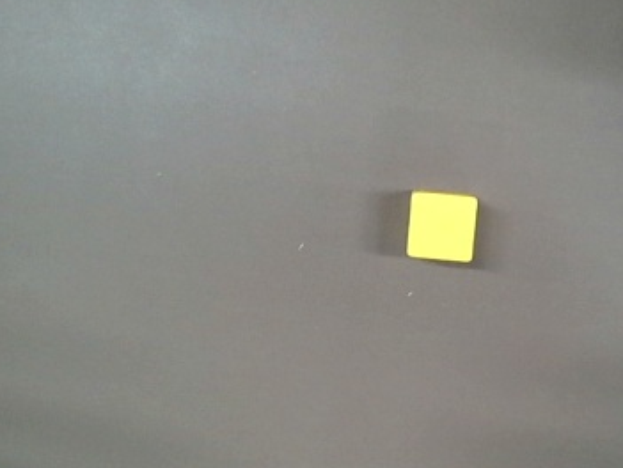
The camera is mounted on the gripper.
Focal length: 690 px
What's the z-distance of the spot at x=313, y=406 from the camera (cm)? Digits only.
59.4
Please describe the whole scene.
A single yellow block sits on a plain grey surface, right of the centre. A few tiny pale specks are scattered on the surface, and the rest of it is empty.
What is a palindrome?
A palindrome is a word or phrase that reads the same forwards and backwards.
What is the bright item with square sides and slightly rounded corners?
A yellow block
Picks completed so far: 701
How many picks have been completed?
701 picks
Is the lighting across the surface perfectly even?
No, it's uneven
